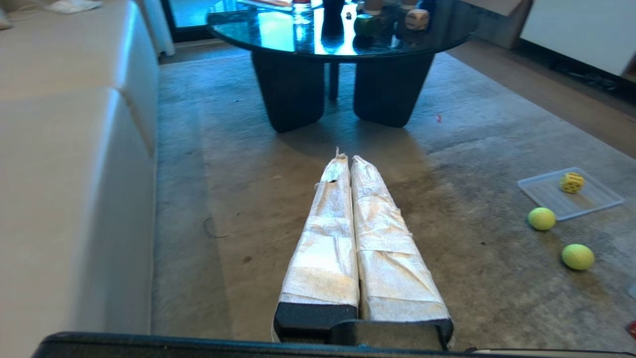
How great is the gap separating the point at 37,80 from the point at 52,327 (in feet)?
2.316

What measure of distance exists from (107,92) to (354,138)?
2.801ft

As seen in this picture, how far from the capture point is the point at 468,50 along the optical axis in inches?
79.97

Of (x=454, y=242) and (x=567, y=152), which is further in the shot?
(x=567, y=152)

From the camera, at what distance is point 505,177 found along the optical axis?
1.134m

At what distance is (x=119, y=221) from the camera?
535 millimetres

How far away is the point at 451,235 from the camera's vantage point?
0.942 metres

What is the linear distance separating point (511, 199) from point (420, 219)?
32.9 cm

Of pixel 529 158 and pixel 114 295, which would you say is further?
pixel 529 158

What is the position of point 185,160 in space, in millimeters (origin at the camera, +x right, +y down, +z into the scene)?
(-502, -87, 1210)

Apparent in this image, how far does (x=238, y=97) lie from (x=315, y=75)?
51.0cm

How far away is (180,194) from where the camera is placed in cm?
107.5

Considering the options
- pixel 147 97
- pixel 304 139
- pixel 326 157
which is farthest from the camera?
pixel 304 139

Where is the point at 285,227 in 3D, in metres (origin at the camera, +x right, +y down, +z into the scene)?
(-0.099, 0.132, 0.968)

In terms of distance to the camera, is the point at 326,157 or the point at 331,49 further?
the point at 326,157

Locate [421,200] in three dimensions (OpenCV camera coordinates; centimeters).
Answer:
(33.7, 5.6, 104.8)

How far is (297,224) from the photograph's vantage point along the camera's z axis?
0.972m

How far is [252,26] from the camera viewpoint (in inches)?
39.24

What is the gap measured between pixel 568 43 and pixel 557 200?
1.141 meters

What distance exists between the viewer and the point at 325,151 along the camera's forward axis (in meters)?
1.241

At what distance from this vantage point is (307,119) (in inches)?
53.31

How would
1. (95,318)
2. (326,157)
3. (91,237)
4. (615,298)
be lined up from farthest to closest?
(326,157) > (615,298) > (91,237) > (95,318)

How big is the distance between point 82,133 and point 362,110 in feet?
3.398
